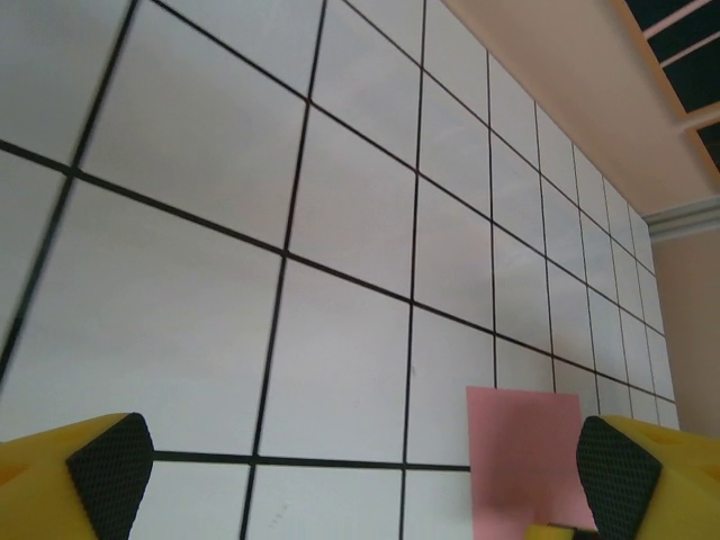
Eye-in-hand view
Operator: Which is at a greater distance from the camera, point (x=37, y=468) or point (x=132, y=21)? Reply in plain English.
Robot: Point (x=132, y=21) is the more distant one.
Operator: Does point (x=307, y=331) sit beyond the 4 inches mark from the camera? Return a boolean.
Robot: true
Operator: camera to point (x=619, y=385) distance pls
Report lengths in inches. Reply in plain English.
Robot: Close to 20.4 inches.
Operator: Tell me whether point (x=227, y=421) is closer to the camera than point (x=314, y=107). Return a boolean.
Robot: true
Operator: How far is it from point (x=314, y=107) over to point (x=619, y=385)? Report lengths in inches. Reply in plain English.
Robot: The distance is about 18.7 inches.
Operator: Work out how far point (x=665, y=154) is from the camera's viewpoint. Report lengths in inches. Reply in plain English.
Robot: The depth is 25.2 inches.
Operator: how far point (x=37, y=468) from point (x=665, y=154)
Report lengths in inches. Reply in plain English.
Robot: Close to 30.8 inches.
